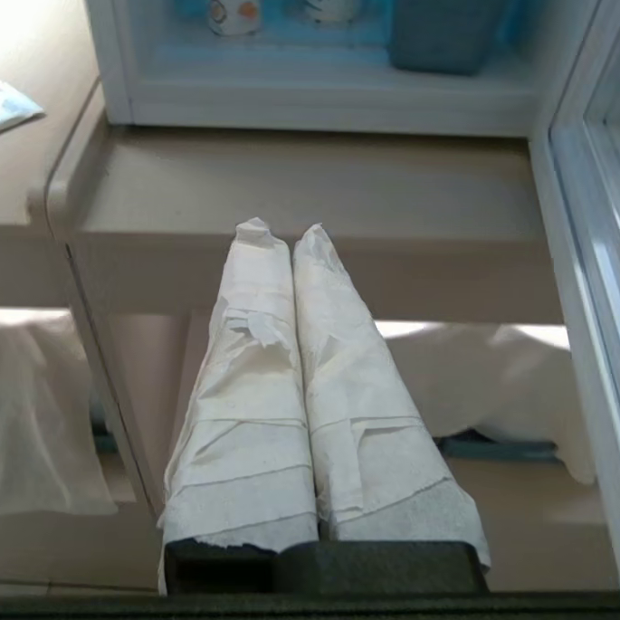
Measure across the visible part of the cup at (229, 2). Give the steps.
Actual size ≈ 4.3 cm
Edges: (209, 2), (260, 2)
Apparent size = 260 - 209 = 51 px
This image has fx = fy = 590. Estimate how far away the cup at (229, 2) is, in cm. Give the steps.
Distance from the camera = focal length * actual size / apparent size = 590 * 4.3 / 51 = 49.7 cm
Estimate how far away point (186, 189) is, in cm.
45.9
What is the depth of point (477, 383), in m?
0.710
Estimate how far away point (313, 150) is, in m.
0.486
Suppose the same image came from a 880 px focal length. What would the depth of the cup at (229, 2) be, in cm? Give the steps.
Distance from the camera = focal length * actual size / apparent size = 880 * 4.3 / 51 = 74.2 cm
